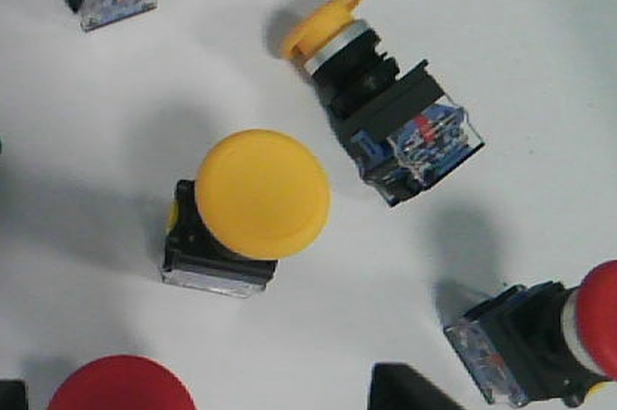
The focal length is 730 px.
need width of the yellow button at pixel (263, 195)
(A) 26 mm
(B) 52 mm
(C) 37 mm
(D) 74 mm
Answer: C
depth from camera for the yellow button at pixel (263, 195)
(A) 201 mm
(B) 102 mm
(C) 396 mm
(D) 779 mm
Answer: A
